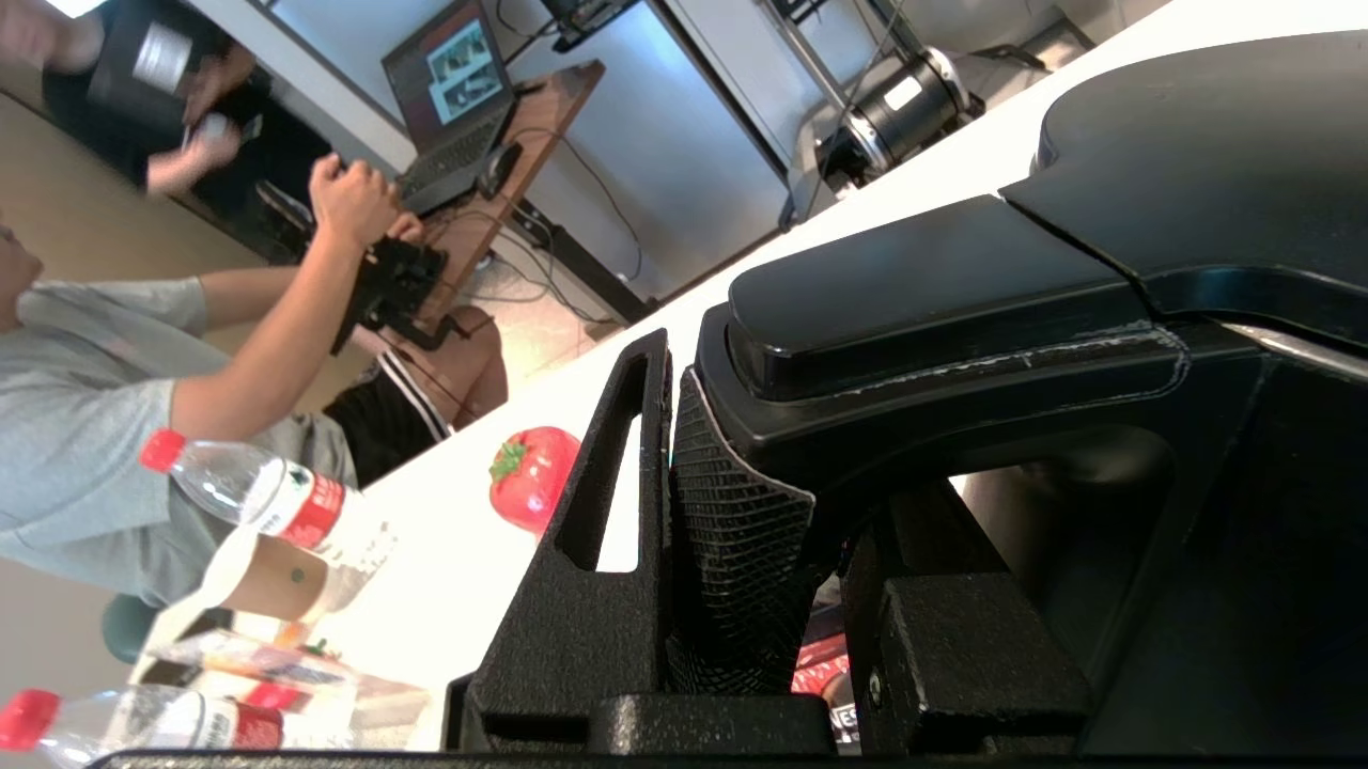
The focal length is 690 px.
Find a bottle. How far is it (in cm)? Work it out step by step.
Pixel: (263, 492)
Opposite edges: (254, 529), (284, 459)
Size in the image = √((284 − 254)² + (529 − 459)²) = 76 px
Physical size ≈ 6.2 cm
Distance from the camera = focal length × physical size ÷ size in the image = 690 × 6.2 ÷ 76 = 56.3 cm
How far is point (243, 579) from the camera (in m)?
0.605
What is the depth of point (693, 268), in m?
2.091
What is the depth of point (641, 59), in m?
1.577
